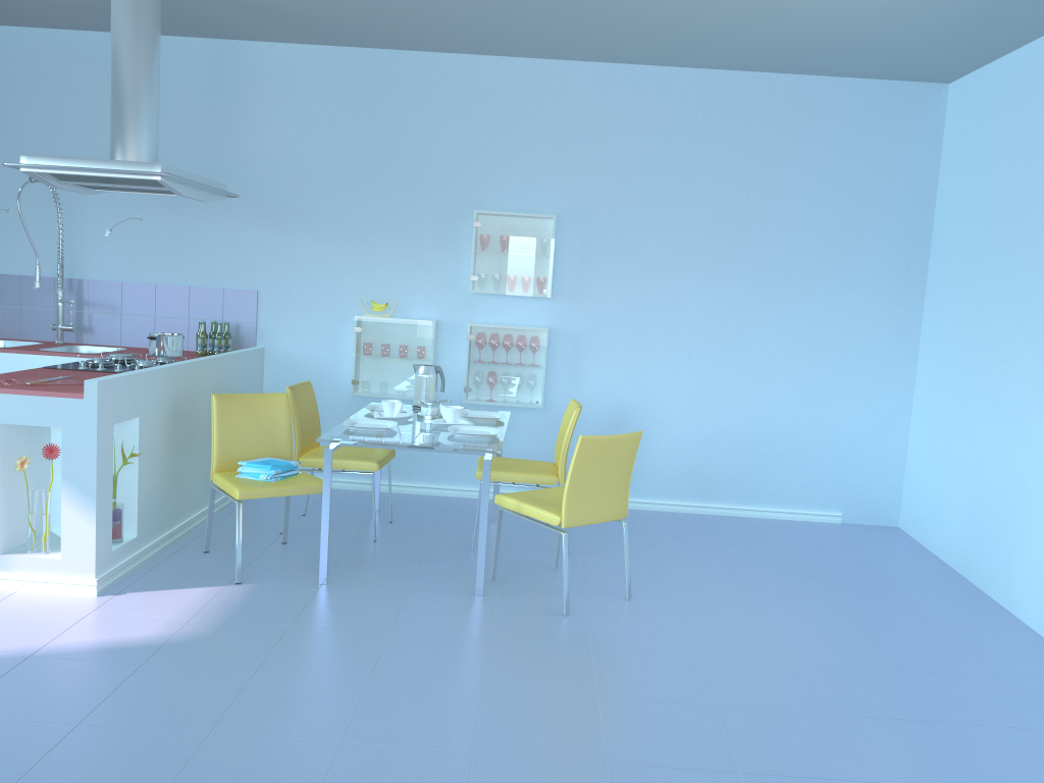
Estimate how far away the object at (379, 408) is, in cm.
442.1
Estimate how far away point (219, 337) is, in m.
4.954
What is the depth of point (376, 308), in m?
5.061
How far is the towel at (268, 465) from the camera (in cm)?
381.7
